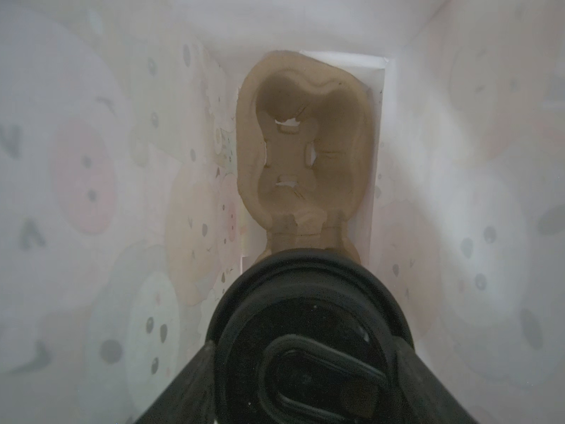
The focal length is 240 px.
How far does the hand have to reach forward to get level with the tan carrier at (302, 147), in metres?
~0.156 metres
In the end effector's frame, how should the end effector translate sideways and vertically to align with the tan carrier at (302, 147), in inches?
Right 0.6 inches / up 1.7 inches
